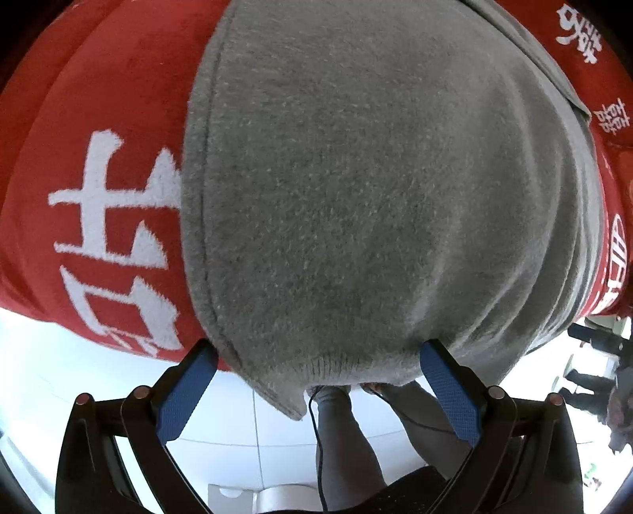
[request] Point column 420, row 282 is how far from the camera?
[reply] 0.082 m
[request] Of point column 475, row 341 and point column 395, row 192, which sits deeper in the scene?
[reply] point column 475, row 341
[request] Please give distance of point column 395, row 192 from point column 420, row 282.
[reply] 0.034 m
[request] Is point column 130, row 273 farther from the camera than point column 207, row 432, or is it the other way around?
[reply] point column 207, row 432
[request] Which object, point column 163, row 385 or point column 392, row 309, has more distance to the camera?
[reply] point column 392, row 309
